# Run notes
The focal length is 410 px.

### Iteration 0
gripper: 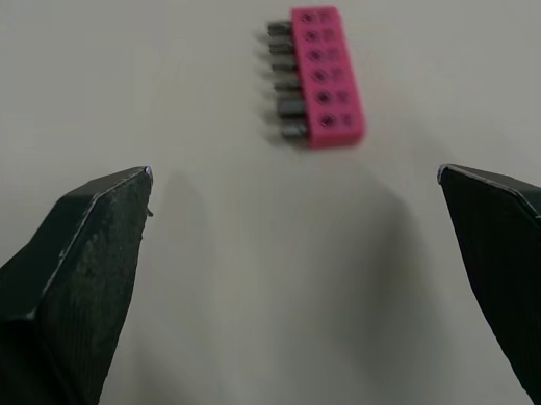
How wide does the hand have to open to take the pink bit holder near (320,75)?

Around 1.0 in.


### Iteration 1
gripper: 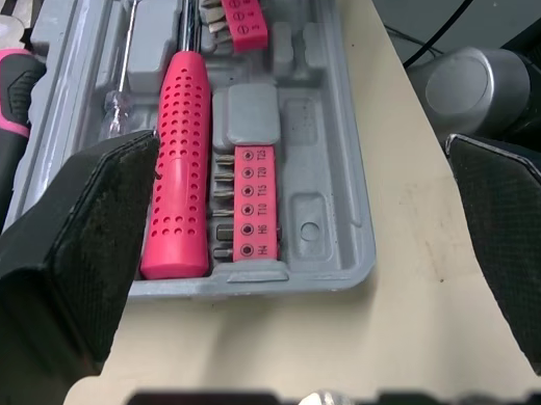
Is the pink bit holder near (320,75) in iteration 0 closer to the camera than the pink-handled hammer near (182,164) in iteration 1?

Yes.

